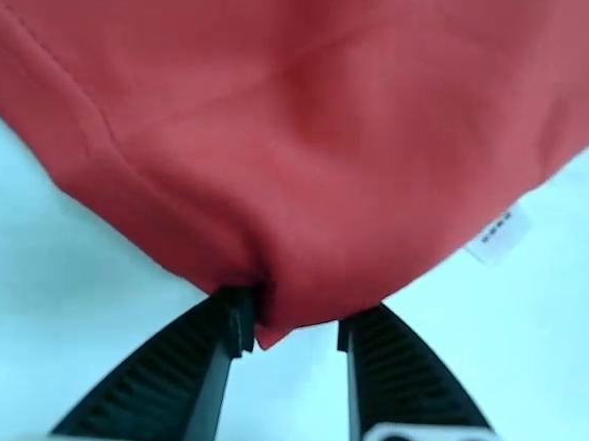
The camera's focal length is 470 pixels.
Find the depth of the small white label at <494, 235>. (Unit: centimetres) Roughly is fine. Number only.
13
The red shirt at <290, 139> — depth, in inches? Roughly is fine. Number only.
5
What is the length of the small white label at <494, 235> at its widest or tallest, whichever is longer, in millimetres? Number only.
17
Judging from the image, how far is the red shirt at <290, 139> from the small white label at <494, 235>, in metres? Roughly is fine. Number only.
0.06
